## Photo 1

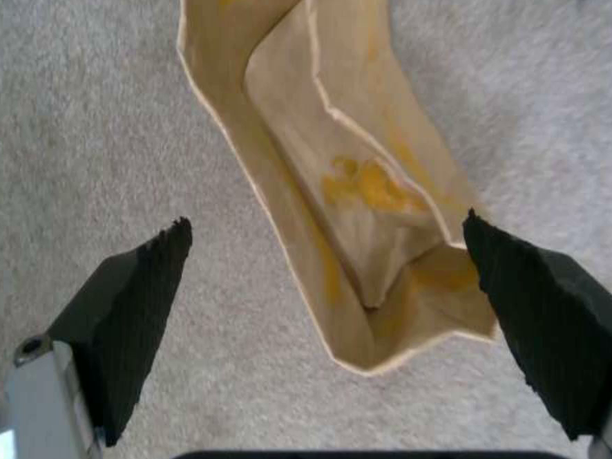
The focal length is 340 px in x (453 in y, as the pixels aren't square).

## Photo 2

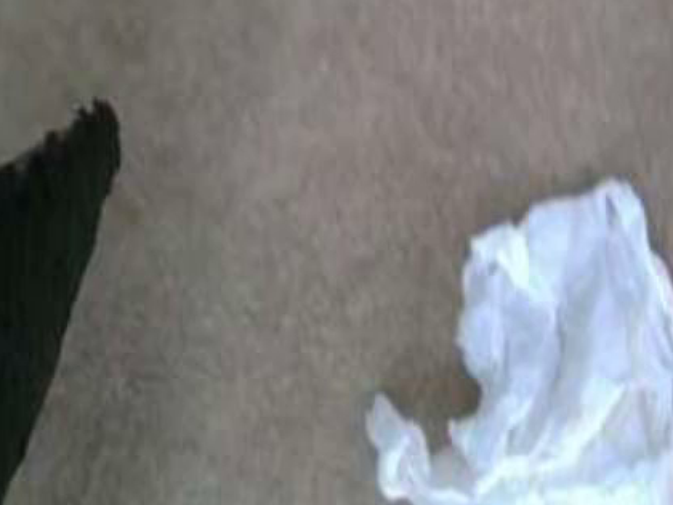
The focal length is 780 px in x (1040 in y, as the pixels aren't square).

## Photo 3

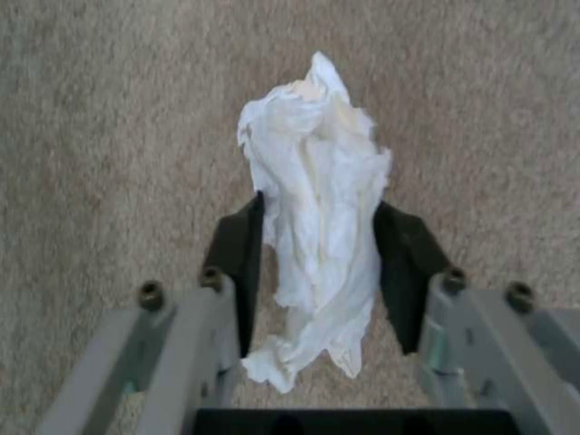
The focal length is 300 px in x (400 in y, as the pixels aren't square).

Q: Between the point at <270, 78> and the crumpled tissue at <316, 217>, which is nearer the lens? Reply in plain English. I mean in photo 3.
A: The crumpled tissue at <316, 217>.
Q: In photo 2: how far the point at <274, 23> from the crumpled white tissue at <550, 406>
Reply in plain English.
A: Straight line: 0.124 metres.
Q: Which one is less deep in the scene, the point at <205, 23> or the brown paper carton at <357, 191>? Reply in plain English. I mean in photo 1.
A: The closer one is the point at <205, 23>.
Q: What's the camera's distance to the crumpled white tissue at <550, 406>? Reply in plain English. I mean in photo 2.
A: Somewhere near 0.214 metres.
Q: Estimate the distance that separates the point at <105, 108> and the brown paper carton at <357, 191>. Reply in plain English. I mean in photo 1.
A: It's about 0.159 metres.
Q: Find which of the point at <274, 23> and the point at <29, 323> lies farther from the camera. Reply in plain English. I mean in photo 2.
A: My answer is the point at <274, 23>.
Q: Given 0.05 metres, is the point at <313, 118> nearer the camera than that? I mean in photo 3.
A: No.
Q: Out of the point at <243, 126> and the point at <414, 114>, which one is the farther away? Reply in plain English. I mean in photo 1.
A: The point at <414, 114>, it's more distant.
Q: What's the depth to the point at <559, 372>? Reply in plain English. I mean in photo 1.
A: 0.082 metres from the camera.
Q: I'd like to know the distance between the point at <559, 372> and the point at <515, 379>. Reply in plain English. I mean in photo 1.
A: About 0.155 metres.
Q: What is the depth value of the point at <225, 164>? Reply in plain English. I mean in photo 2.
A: That's 0.262 metres.
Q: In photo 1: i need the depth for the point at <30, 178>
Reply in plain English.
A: I'd say 0.214 metres.
